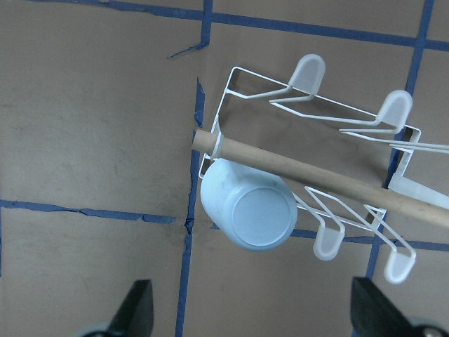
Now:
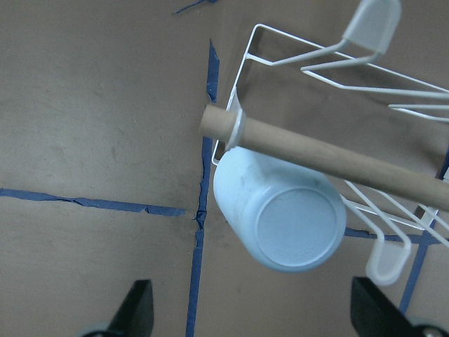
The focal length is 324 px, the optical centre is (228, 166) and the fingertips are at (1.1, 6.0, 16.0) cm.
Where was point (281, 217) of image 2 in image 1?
[250, 208]
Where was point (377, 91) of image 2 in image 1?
[329, 119]
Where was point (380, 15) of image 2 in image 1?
[312, 70]
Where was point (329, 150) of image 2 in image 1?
[279, 159]
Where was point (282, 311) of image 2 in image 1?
[260, 307]
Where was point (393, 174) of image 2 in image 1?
[323, 175]
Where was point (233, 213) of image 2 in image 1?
[215, 208]
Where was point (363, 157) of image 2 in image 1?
[303, 164]
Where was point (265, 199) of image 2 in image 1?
[238, 195]
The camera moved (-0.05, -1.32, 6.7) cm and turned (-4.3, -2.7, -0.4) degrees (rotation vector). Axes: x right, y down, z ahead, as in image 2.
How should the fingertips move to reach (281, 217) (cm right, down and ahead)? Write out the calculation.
Same point in image 1: (250, 208)
Lens distortion: small
With the camera's turn undone = (250, 208) rotated by (4.3, 2.7, 0.4) degrees = (265, 184)
Parallax in y = 184 - 217 = -33 px
Pixels from centre = 184 - 166 = 18 px
Depth = (focal length * move down - pixels from centre * move ahead) / parallax = (324 * (-1.32) - 18 * 6.7) / (-33) = (-427.68 - 120.6) / (-33) = -548.28 / (-33) = 16.6 cm
Right of the camera = (x - centre x) * depth / focal length = (281 - 228) * 16.6 / 324 = 2.7 cm
Down from the camera = (y - centre y) * depth / focal length = (217 - 166) * 16.6 / 324 = 2.6 cm
From the fingertips = (right, down, depth) - fingertips = (2.7, 2.6, 16.6) - (1.1, 6.0, 16.0) = (1.6, -3.4, 0.6) cm
Between the fingers? no
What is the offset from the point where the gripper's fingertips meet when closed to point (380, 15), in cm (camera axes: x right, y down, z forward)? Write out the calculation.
Same point in image 1: (312, 70)
Lens distortion: small
With the camera's turn undone = (312, 70) rotated by (4.3, 2.7, 0.4) degrees = (332, 42)
Parallax in x = 332 - 380 = -48 px
Pixels from centre = 332 - 228 = 104 px
Depth = (focal length * move right - pixels from centre * move ahead) / parallax = (324 * (-0.05) - 104 * 6.7) / (-48) = (-16.2 - 696.8) / (-48) = -713 / (-48) = 14.9 cm
Right of the camera = (x - centre x) * depth / focal length = (380 - 228) * 14.9 / 324 = 7.0 cm
Down from the camera = (y - centre y) * depth / focal length = (15 - 166) * 14.9 / 324 = -6.9 cm
From the fingertips = (right, down, depth) - fingertips = (7.0, -6.9, 14.9) - (1.1, 6.0, 16.0) = (5.9, -12.9, -1.1) cm
Between the fingers? no
